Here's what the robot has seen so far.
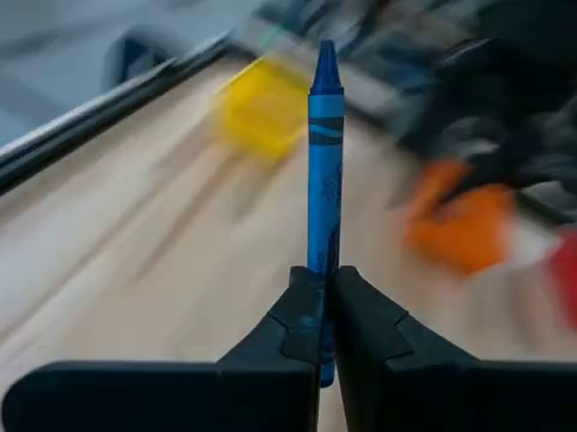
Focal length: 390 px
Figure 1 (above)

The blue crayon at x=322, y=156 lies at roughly 88 mm from the camera.
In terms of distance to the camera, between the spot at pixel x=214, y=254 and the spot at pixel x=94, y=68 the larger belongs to the spot at pixel x=94, y=68.
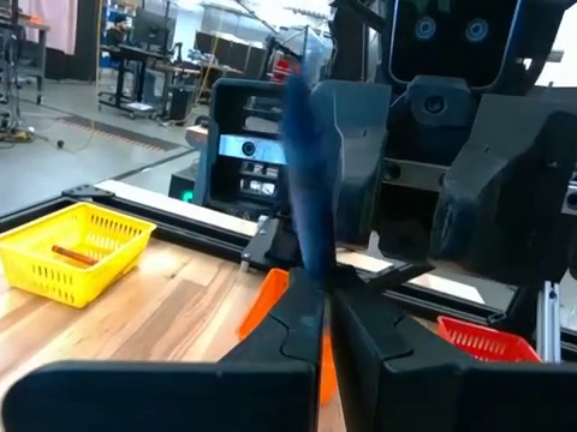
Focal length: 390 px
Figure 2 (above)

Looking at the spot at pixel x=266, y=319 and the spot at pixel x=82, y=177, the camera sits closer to the spot at pixel x=266, y=319.
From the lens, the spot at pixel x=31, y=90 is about 5039 mm away.
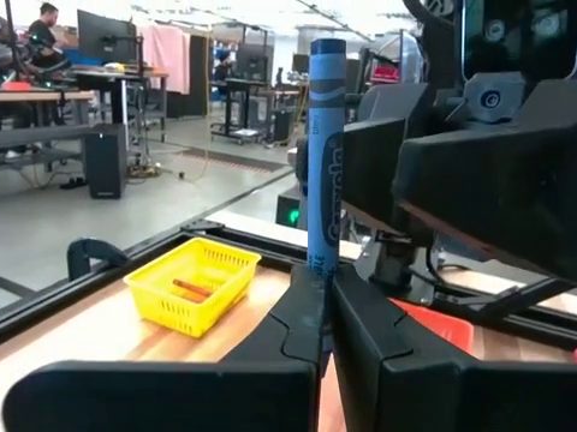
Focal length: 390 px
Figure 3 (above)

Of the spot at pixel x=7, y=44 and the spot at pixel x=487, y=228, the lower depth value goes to the spot at pixel x=487, y=228.
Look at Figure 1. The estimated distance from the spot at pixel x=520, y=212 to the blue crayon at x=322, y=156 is 682 mm.
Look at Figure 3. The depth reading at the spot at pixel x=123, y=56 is 3976 mm.
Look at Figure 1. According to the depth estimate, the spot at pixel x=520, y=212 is 652 mm from the camera.
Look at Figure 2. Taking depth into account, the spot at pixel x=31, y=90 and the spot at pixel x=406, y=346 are 6221 mm apart.
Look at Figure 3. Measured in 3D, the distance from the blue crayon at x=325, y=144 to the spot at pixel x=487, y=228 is 47 mm.
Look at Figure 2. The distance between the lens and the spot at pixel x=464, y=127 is 148 mm.
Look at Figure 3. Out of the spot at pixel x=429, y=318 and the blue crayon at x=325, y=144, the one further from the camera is the spot at pixel x=429, y=318.
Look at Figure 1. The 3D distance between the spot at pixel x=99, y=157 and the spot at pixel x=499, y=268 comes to 507 mm.
